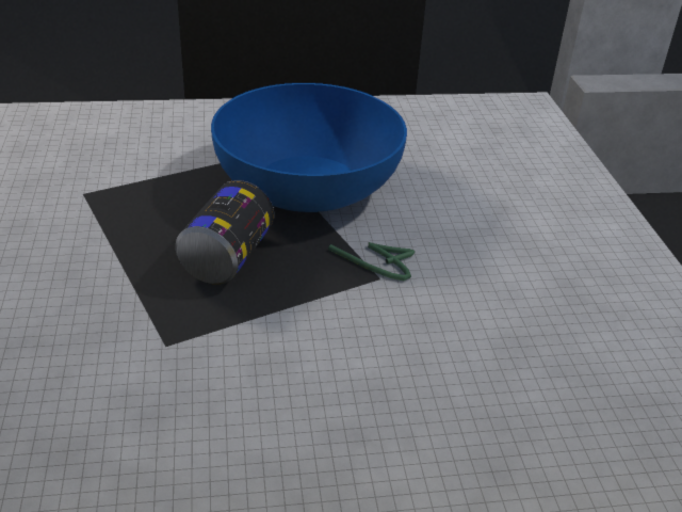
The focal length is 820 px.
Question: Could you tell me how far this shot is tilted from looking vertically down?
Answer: 53 degrees.

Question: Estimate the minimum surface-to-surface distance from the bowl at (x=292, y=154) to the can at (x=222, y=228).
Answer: 0.8 centimetres.

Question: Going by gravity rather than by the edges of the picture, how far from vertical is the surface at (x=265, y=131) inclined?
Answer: 39 degrees.

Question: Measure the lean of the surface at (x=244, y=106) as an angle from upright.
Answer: 7 degrees.

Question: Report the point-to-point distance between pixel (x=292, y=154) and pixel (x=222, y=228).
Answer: 28.7 centimetres.

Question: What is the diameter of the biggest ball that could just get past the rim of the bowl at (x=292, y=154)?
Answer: 23.7 centimetres.

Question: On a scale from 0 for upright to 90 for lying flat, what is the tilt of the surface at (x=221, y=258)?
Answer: 0 degrees.

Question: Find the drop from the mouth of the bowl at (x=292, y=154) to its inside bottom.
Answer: 8.3 centimetres.

